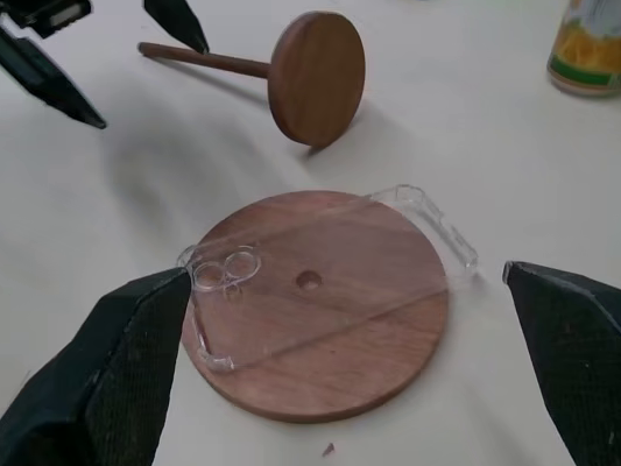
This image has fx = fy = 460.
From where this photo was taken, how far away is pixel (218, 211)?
29.6 centimetres

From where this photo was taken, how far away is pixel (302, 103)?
30.3 centimetres

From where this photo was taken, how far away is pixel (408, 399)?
20.6 centimetres

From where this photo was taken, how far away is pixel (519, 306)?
9.9 centimetres

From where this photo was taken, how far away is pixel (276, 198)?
28.8 centimetres

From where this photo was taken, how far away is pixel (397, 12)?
48.8 centimetres

